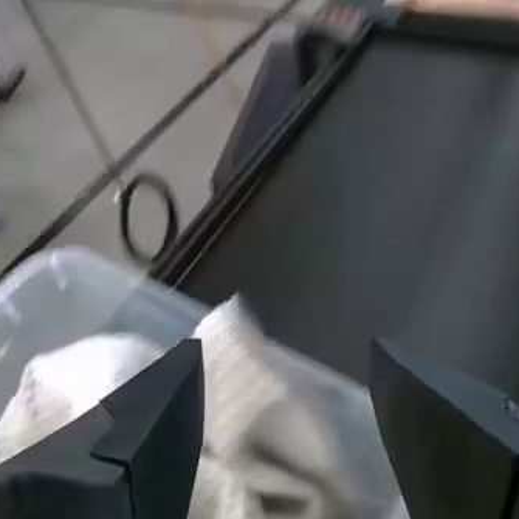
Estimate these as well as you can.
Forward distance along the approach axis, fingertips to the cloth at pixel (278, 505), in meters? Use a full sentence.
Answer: The gripper's remaining advance to be level with the cloth at pixel (278, 505) is 0.073 m.
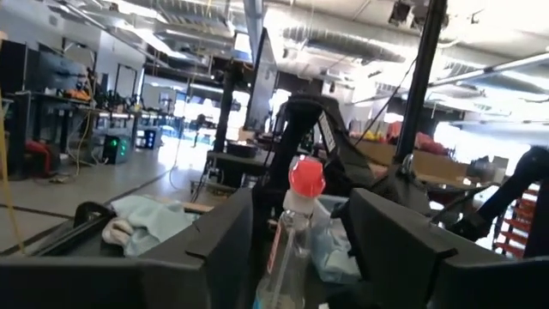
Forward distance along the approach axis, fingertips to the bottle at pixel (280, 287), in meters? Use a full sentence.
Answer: The gripper's remaining advance to be level with the bottle at pixel (280, 287) is 0.114 m.
